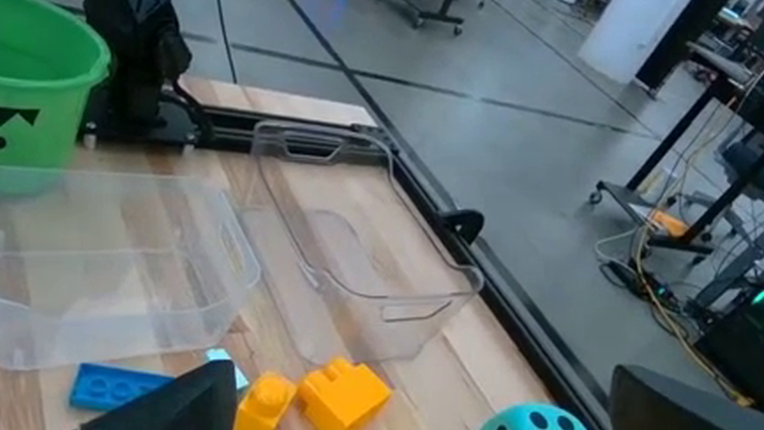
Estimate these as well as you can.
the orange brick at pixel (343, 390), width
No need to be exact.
Roughly 69 millimetres.
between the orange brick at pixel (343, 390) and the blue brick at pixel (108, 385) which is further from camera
Farther: the orange brick
